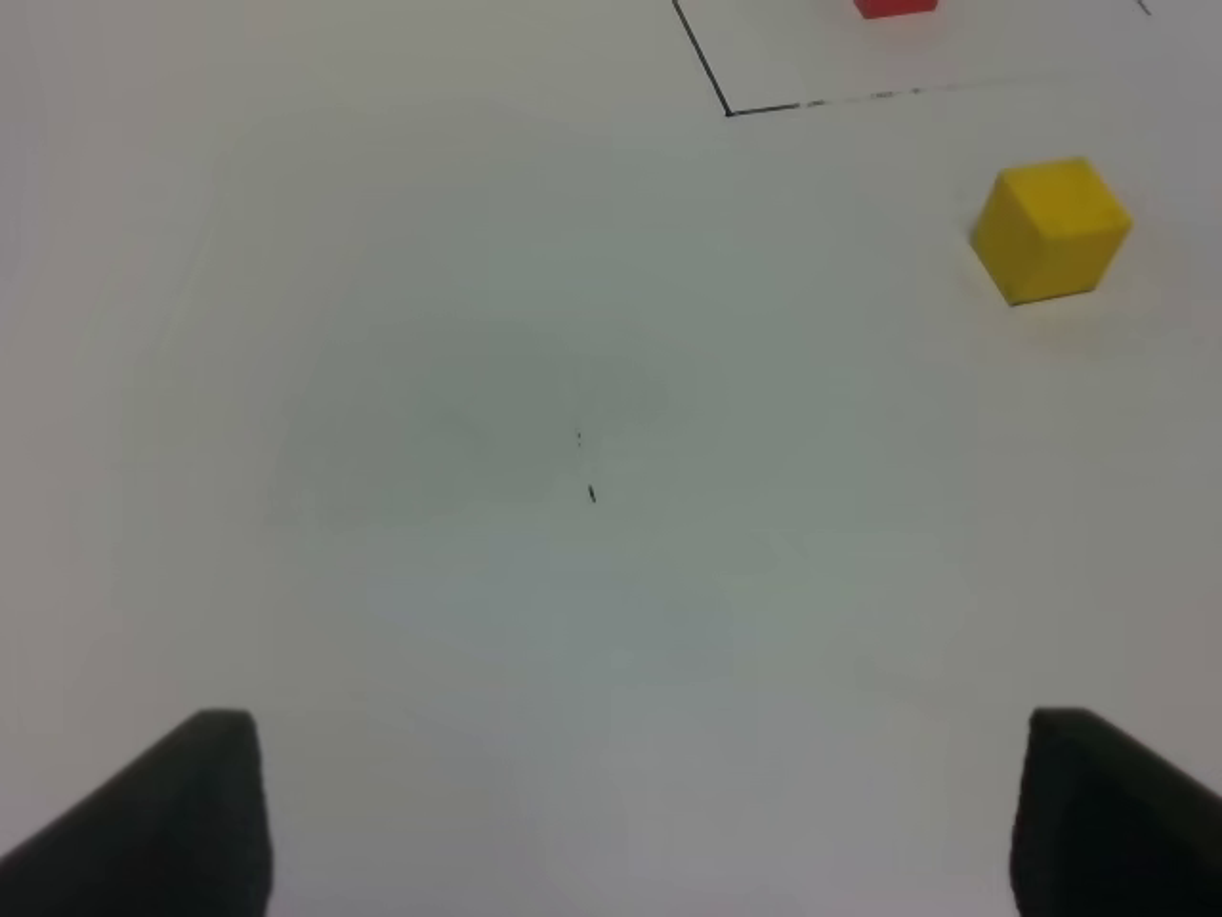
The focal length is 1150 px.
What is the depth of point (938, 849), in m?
0.344
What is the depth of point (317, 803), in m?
0.342
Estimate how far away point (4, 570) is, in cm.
37.8
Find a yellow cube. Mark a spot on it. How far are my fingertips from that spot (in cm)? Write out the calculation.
Where the fingertips would meet: pixel (653, 748), depth ≈ 12.4 cm
Yellow cube: pixel (1051, 230), depth ≈ 44.3 cm
Forward = object depth - fingertip depth = 44.3 - 12.4 = 31.9 cm
Right of the fingertips ≈ 16.0 cm
Down from the fingertips ≈ -12.0 cm
Straight-line distance = √(forward² + right² + down²) = √(31.9² + 16.0² + (-12.0)²) = 37.7 cm
